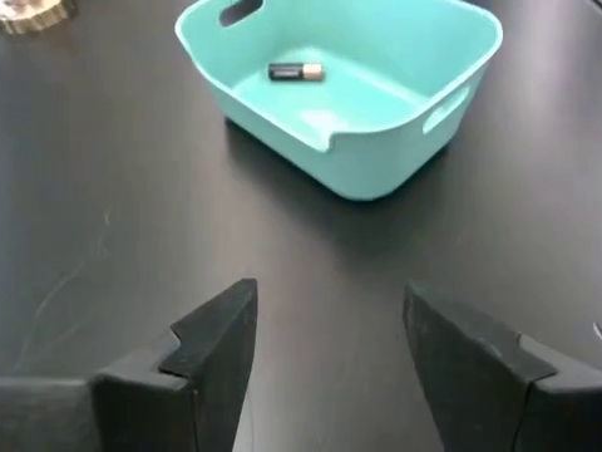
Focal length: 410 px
The distance from the camera to pixel [266, 270] is 0.281 metres.
The distance from the camera to pixel [129, 86] is 0.439 metres.
The distance from the camera to the teal bin at [349, 94] is 0.392 metres.
The distance from the camera to pixel [590, 182] is 0.305 metres.
The distance from the camera to pixel [390, 426] is 0.213 metres.
The distance from the camera to pixel [220, 199] is 0.326 metres.
In this photo, of pixel [340, 325] and pixel [557, 180], the more distant one is pixel [557, 180].
